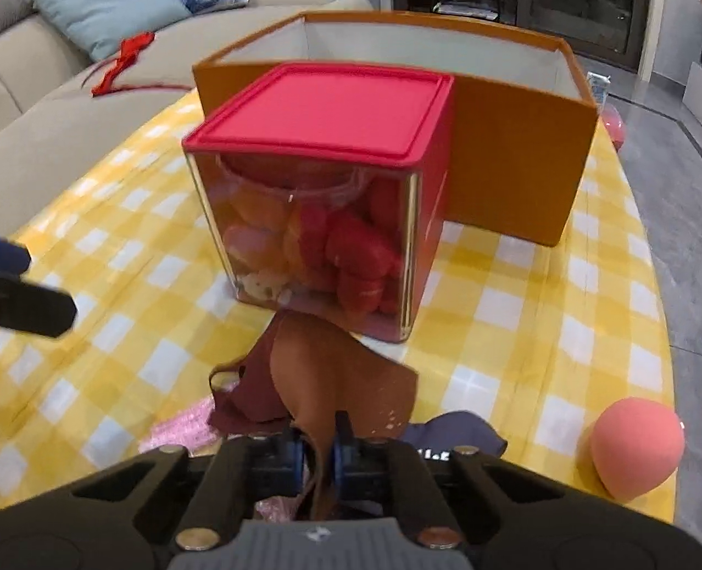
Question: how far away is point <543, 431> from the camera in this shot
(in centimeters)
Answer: 19.1

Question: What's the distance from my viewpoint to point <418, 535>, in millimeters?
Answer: 58

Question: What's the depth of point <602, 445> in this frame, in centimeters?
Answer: 16.1

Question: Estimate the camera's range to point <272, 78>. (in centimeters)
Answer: 23.1

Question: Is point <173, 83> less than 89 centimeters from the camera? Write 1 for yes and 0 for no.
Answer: 1

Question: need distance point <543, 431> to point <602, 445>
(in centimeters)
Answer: 3.6

